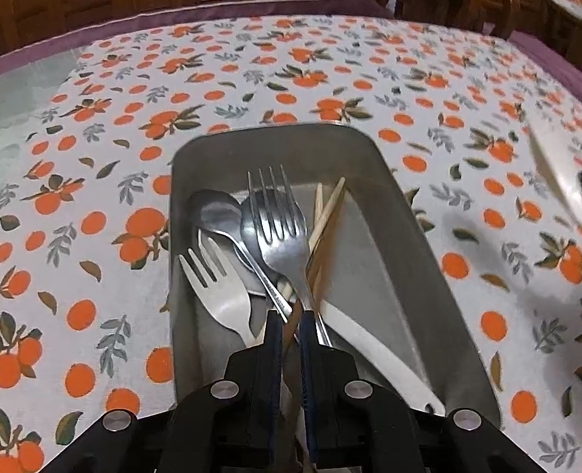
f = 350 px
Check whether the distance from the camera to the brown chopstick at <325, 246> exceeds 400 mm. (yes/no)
no
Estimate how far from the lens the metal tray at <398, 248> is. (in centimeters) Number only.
19.3
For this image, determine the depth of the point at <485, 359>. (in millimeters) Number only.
176
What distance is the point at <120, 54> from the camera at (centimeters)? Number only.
42.4
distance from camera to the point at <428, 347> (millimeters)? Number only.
170
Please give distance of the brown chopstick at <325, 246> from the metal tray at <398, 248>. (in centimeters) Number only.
4.4
